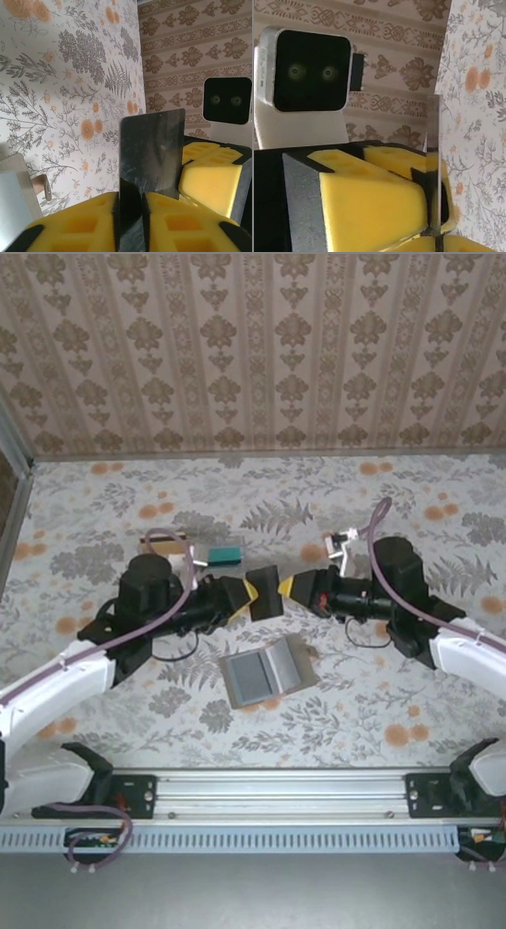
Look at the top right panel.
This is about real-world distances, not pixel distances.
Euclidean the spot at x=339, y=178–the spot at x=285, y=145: 72 millimeters
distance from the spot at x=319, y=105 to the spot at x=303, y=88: 13 millimeters
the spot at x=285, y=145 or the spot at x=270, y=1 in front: the spot at x=285, y=145
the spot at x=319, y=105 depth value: 197 millimeters
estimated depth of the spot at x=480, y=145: 475 millimeters
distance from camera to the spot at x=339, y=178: 130 millimeters
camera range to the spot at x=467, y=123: 520 millimeters
